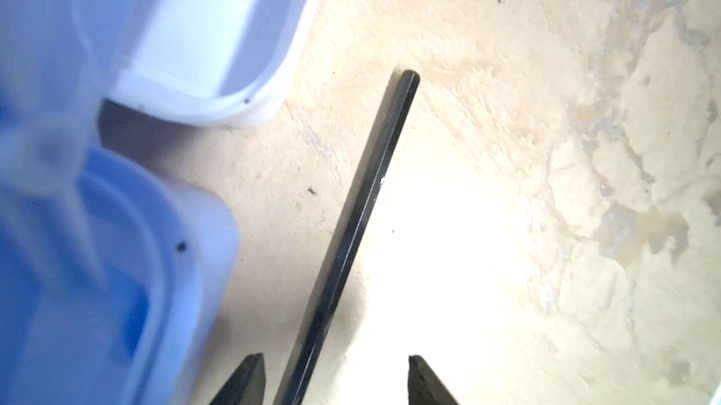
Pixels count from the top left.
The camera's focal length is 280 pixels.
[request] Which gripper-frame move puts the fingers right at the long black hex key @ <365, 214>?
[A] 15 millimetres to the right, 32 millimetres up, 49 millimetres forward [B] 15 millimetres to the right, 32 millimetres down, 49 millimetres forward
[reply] A
